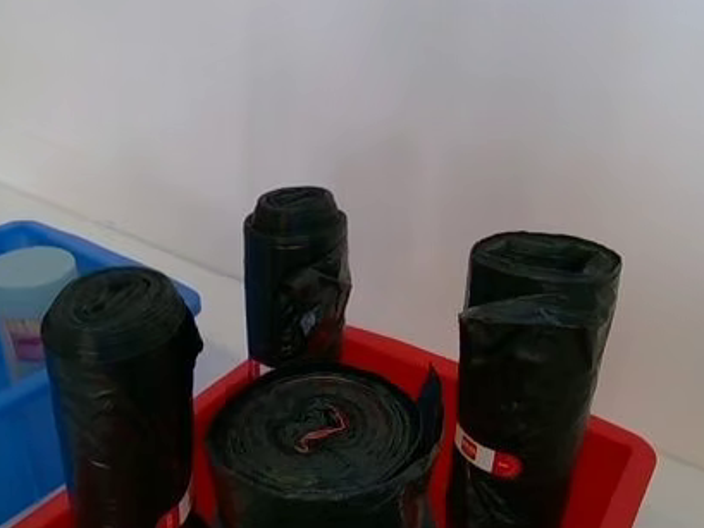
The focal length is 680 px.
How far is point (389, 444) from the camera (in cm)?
13.2
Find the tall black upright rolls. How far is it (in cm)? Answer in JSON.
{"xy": [119, 403], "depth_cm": 18.1}
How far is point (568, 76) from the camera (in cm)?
33.5
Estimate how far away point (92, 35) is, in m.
0.536
